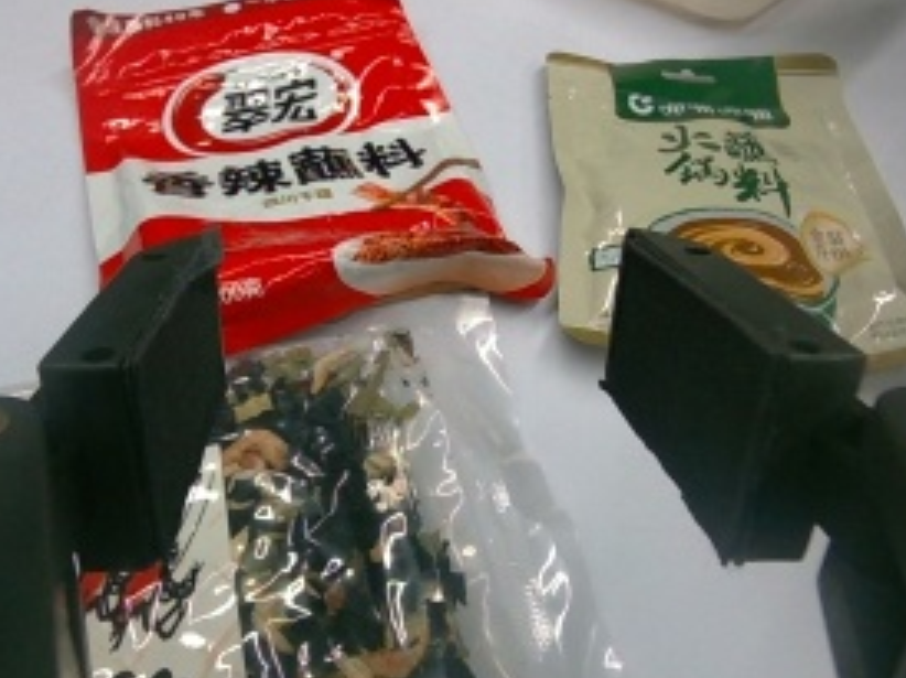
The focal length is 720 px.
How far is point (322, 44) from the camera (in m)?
0.334
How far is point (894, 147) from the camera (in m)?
0.304
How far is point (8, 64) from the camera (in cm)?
35.0
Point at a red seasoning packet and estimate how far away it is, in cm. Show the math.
Location: (292, 153)
Edges: (88, 193), (457, 134)
Apparent size = √((457 − 88)² + (193 − 134)²) = 374 px
True size ≈ 15.2 cm
Depth = focal length × true size ÷ apparent size = 720 × 15.2 ÷ 374 = 29.3 cm
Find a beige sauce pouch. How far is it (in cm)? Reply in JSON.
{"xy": [732, 196], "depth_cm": 26.3}
